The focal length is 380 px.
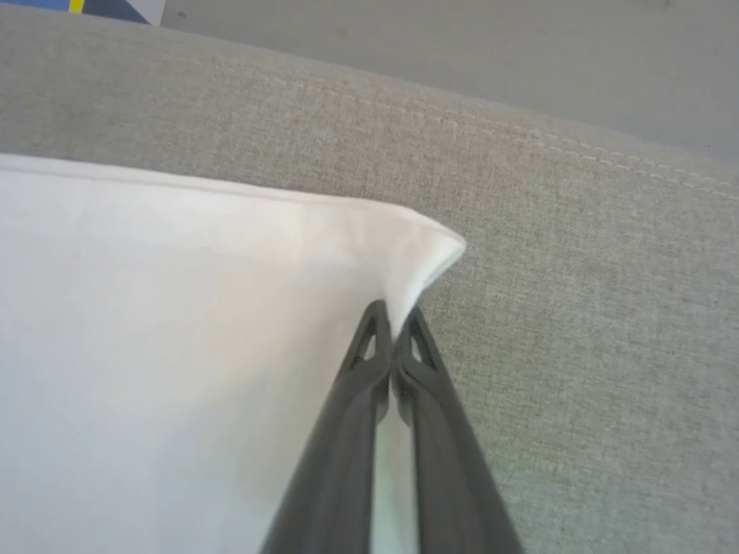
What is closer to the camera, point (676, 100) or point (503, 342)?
point (503, 342)

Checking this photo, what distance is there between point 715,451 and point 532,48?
0.466 meters

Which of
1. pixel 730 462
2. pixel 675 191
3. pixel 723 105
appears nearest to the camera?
pixel 730 462

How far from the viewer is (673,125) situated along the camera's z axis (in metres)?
0.432

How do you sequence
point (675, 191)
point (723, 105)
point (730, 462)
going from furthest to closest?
point (723, 105) > point (675, 191) > point (730, 462)

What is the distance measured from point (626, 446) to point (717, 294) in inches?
2.32

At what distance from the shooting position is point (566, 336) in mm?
111

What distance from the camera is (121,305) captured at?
4.29 inches

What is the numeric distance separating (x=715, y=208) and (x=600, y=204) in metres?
0.044

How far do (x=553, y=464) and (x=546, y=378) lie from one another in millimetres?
24

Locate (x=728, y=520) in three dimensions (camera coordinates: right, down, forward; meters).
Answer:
(0.107, 0.072, 0.104)

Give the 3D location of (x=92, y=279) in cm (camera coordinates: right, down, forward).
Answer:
(-8.0, 0.1, 11.0)

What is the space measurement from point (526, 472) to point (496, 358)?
33mm

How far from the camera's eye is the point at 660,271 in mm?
118

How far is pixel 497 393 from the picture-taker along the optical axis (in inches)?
4.21

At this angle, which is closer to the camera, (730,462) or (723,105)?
(730,462)

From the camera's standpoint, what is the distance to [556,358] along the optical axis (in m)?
0.109

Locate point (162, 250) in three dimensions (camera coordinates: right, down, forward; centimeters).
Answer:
(-6.0, -0.8, 11.1)

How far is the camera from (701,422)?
10.6 cm

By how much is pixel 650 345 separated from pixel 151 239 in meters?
0.151

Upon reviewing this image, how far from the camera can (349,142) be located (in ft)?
0.388

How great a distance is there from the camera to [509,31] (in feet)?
1.410
